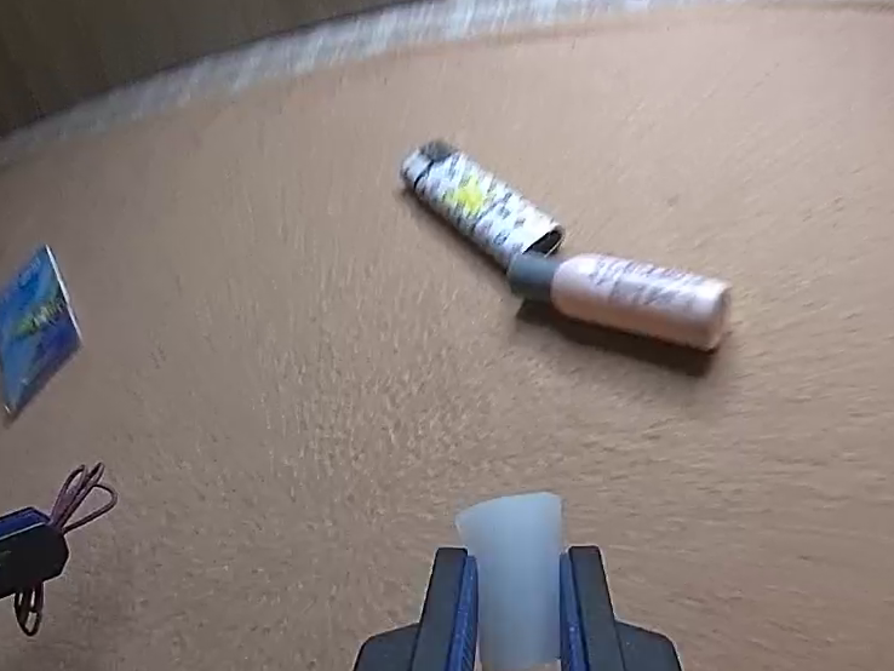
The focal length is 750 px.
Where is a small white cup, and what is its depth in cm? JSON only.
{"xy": [511, 568], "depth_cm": 11.5}
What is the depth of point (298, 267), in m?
0.305
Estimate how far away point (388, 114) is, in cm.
34.0
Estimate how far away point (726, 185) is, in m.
0.256
